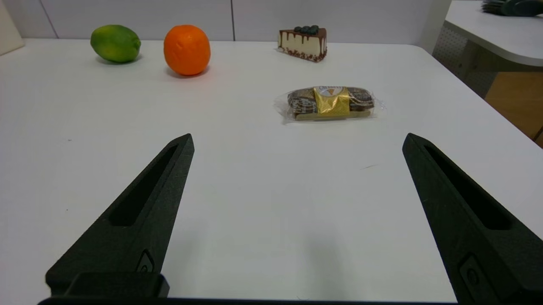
Query: Determine whether point (494, 267) or point (30, 117) is closer to the camera.
Result: point (494, 267)
Query: Tell me the distance from the camera to point (224, 31).
Result: 59.7 centimetres
Query: Tell which is farther away: point (384, 88) or point (303, 61).
Result: point (303, 61)
Query: Distance between point (303, 61) and point (515, 13) please
Result: 87.9 centimetres
